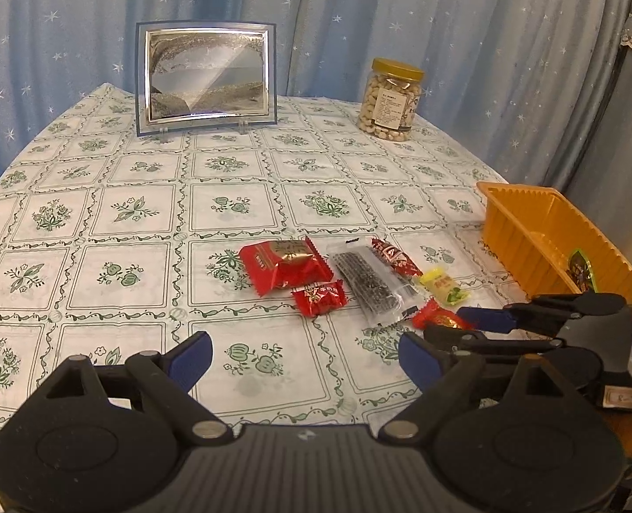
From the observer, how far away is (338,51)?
708 millimetres

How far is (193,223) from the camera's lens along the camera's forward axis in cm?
29.7

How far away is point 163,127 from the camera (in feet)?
1.337

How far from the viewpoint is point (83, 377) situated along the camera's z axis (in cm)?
7.1

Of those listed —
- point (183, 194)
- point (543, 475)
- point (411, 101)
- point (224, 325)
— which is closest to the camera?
point (543, 475)

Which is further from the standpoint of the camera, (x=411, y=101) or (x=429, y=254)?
(x=411, y=101)

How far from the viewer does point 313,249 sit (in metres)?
0.268

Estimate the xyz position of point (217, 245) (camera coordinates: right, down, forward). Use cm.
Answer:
(-8.7, -1.0, 28.1)

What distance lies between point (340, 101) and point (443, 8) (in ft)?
1.471

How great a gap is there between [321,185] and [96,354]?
299mm

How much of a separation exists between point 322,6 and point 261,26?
0.883ft

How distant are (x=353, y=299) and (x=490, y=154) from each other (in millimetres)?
1151

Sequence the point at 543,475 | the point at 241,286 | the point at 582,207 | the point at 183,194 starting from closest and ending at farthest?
the point at 543,475, the point at 241,286, the point at 183,194, the point at 582,207

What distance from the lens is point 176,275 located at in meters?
0.247

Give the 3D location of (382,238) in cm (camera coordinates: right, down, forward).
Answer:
(6.9, -1.9, 33.6)

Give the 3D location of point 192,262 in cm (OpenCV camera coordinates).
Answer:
(-10.2, 0.5, 26.0)

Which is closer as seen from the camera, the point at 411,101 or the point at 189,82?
the point at 189,82

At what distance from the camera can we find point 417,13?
615 millimetres

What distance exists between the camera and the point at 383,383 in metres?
0.211

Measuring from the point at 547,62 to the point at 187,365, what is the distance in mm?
1426

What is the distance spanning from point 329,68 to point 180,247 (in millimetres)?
668

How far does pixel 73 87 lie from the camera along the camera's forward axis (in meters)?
0.524

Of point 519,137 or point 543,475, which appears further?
point 519,137
